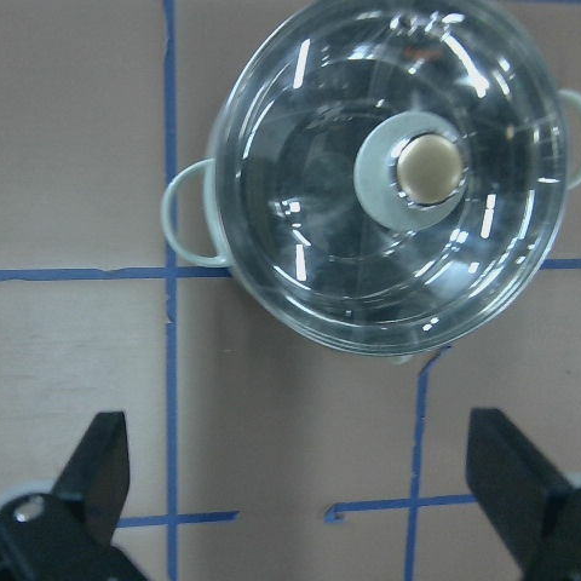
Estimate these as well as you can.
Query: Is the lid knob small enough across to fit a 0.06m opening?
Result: yes
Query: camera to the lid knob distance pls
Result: 0.308m
